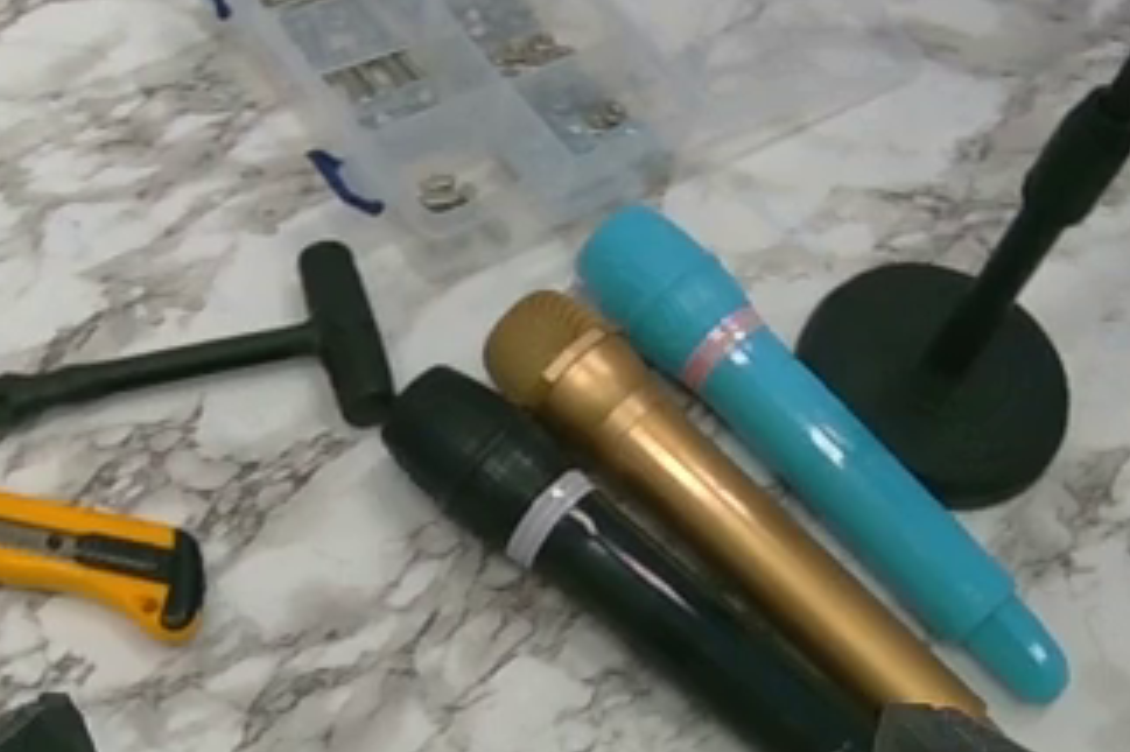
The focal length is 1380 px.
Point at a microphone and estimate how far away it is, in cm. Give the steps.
Location: (683, 309)
Endpoints: (600, 228), (1063, 690)
Apparent span = √((1063 - 600)² + (690 - 228)²) = 654 px
True span ≈ 23.5 cm
Depth = focal length · true span / apparent span = 1380 · 23.5 / 654 = 49.6 cm
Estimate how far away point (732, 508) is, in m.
0.47
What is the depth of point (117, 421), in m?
0.49
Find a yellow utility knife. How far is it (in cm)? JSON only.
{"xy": [131, 564], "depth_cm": 44.3}
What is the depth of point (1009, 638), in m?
0.47
